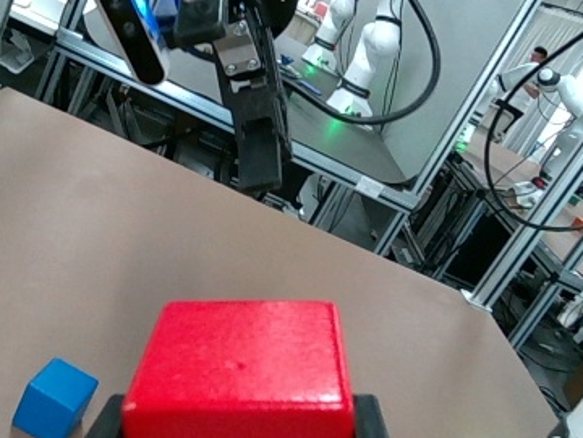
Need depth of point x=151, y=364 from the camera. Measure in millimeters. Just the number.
145
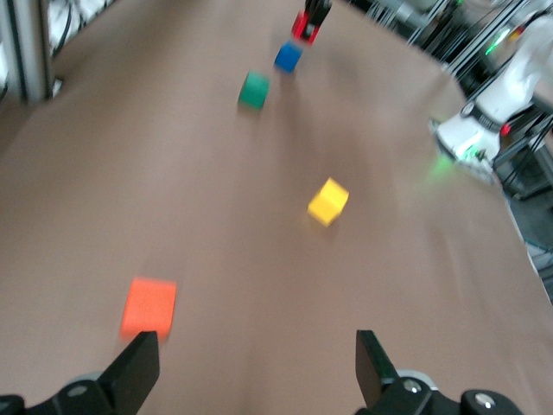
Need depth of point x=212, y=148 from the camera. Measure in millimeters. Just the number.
607
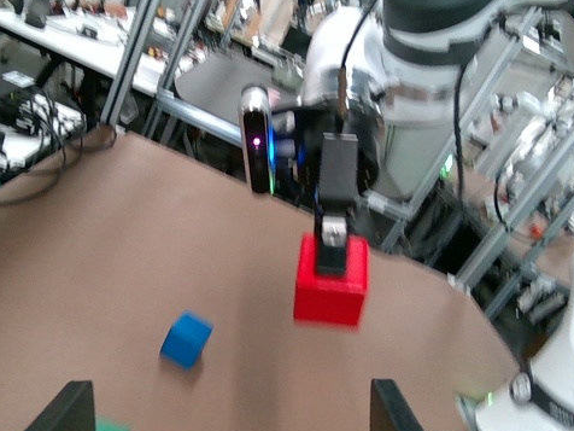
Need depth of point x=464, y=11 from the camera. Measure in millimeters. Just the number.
454
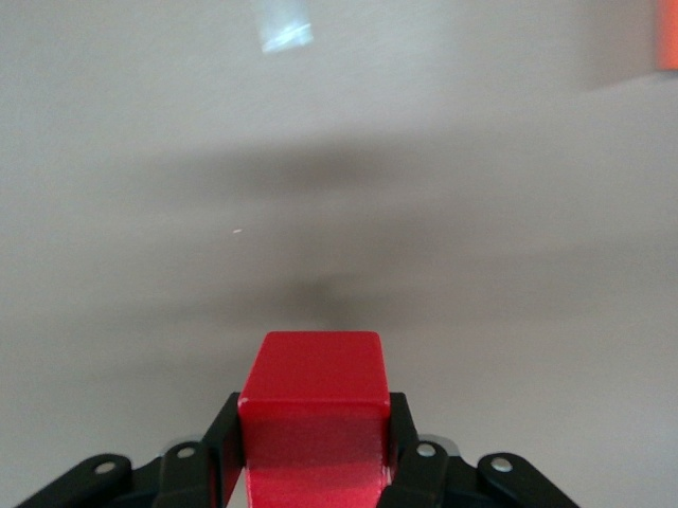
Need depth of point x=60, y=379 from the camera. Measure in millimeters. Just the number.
294
